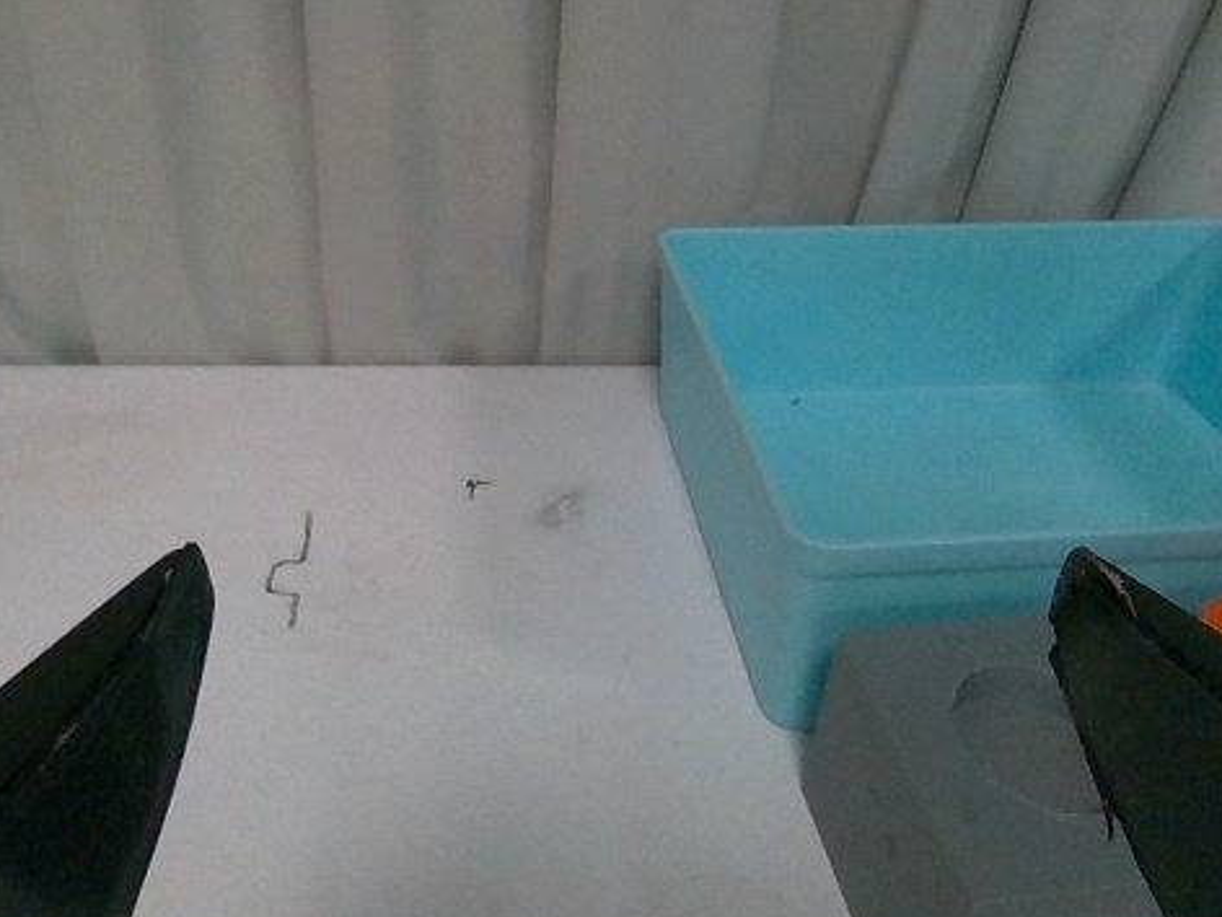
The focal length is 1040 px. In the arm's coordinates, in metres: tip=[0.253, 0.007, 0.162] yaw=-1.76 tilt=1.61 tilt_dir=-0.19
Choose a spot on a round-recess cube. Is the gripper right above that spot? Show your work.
Round-recess cube: pixel (956, 793)
Going straight down, the gripper lands: below the image
Gap right in the image ≈ 0.117 m
Gap up in the image ≈ 0.108 m
Image right, in the arm's axes = (cos(yaw), sin(yaw)) = (cos(-1.76), sin(-1.76)) = (-0.188, -0.982)
Image up, in the arm's axes = (-sin(yaw), cos(yaw)) = (0.982, -0.188)
Move = gap right × image right + gap up × image up = 0.117 × (-0.188, -0.982) + 0.108 × (0.982, -0.188) = (0.084, -0.135) m
Goal = tip + move = (0.253, 0.007) + (0.084, -0.135) = (0.337, -0.128) m
Distance to move = √(0.084² + (-0.135)²) = 0.159 m
Lined up (within 0.02 m)? 0.159 ≥ 0.02, so no
